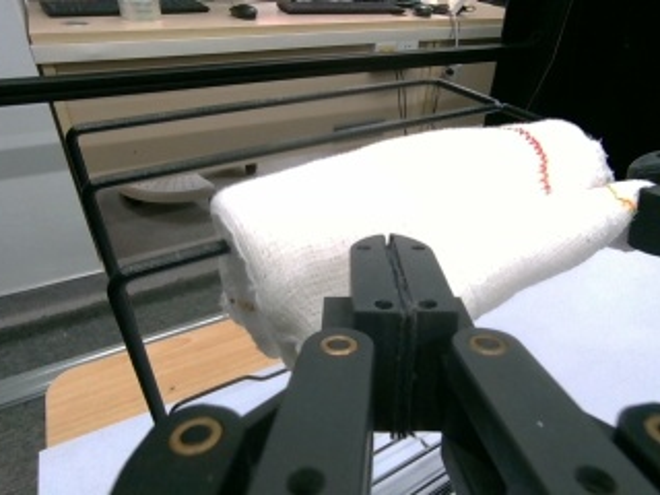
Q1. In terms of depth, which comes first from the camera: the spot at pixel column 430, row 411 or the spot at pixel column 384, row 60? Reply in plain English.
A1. It looks like the spot at pixel column 430, row 411 is nearer.

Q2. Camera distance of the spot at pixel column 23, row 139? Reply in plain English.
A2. The spot at pixel column 23, row 139 sits about 109.4 centimetres away.

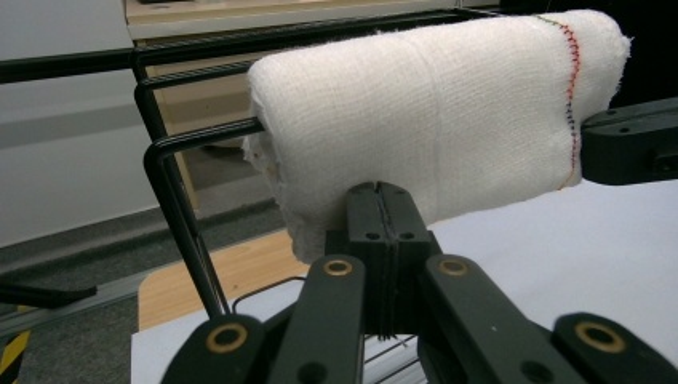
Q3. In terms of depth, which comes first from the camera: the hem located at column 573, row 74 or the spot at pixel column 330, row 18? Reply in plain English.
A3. It looks like the hem located at column 573, row 74 is nearer.

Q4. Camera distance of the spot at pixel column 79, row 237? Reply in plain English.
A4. The spot at pixel column 79, row 237 sits about 125.3 centimetres away.

